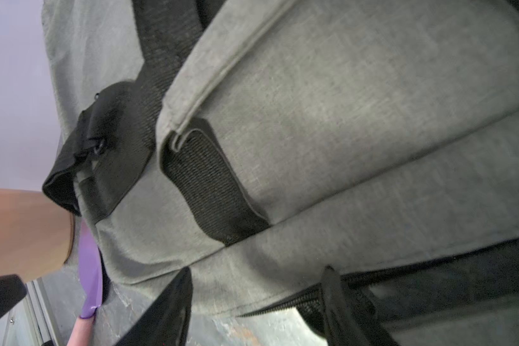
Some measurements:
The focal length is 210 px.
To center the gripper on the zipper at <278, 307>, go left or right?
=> Right, judging by the image.
